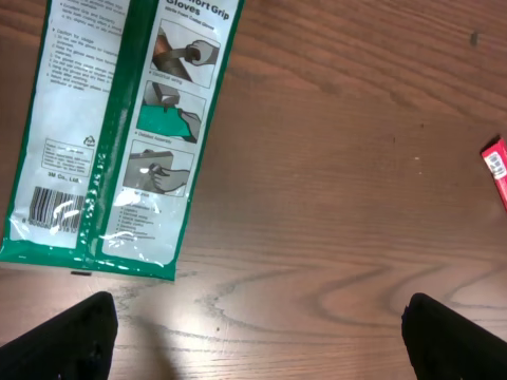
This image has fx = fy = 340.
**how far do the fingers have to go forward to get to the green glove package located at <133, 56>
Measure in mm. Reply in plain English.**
Moving straight along its axis, the tool tip reaches the level of the green glove package located at <133, 56> after 209 millimetres.

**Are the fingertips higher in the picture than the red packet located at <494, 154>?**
No.

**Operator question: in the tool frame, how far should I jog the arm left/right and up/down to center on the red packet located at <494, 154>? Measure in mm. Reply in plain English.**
Aligning the claw with the red packet located at <494, 154> in the end effector's frame takes 284 millimetres right and 68 millimetres down.

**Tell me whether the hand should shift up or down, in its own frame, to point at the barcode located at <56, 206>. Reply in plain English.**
For pointing at the barcode located at <56, 206>, the required vertical shift in gripper coordinates is down.

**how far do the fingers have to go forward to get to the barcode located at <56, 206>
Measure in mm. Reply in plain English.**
Moving straight along its axis, the tool tip reaches the level of the barcode located at <56, 206> after 162 millimetres.

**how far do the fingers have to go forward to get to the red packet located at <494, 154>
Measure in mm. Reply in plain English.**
Moving straight along its axis, the tool tip reaches the level of the red packet located at <494, 154> after 315 millimetres.

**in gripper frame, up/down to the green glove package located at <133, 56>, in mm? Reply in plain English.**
In the tool frame, the green glove package located at <133, 56>'s up/down displacement from the approach line is 49 millimetres up.

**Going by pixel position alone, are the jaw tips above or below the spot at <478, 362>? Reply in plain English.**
In the camera image, the jaw tips are above the spot at <478, 362>.

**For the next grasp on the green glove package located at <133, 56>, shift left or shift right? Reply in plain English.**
For alignment with the green glove package located at <133, 56>, the direction of travel is left.

